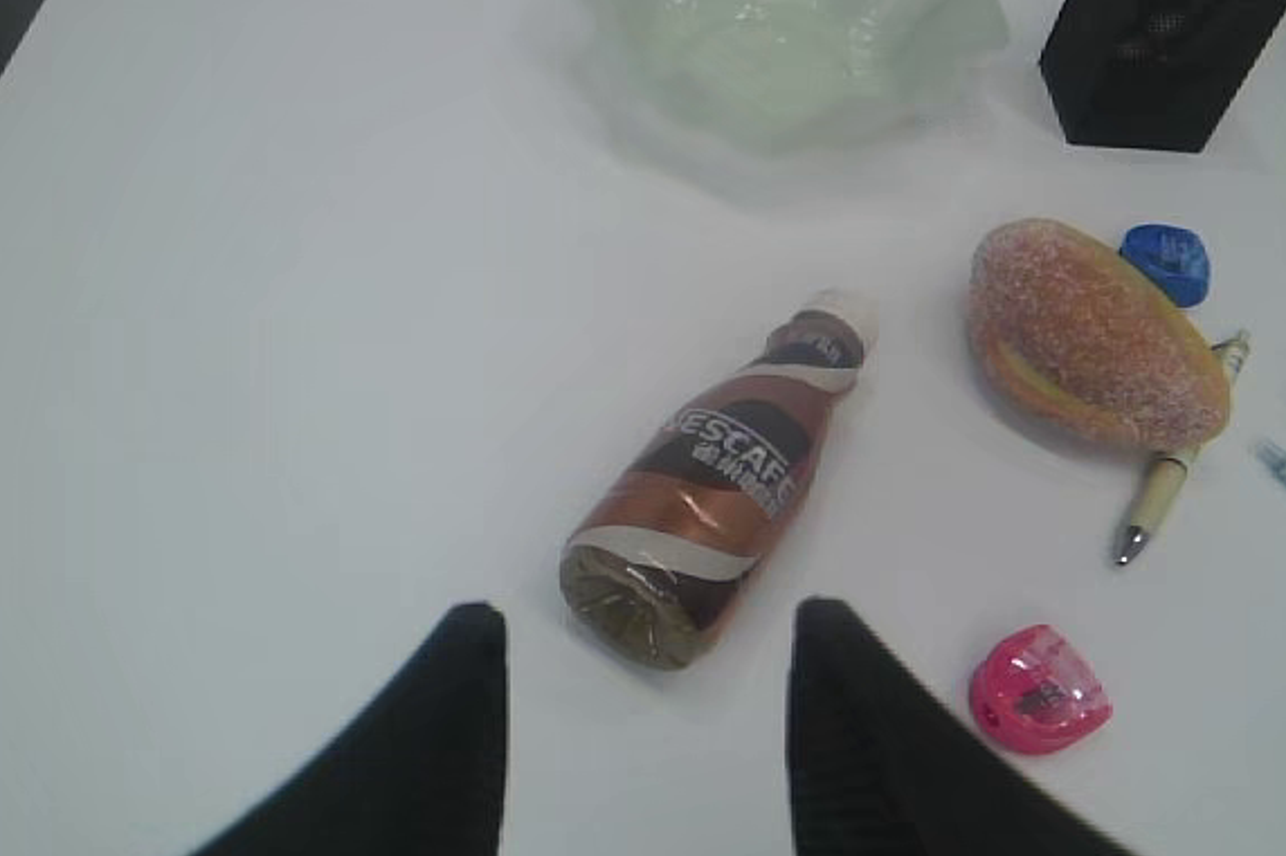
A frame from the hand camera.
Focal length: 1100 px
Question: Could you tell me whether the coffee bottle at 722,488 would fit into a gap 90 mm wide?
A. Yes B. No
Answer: A. Yes

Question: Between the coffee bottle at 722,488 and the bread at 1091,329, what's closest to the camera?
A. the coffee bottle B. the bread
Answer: A. the coffee bottle

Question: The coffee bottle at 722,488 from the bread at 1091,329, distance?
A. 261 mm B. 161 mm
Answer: B. 161 mm

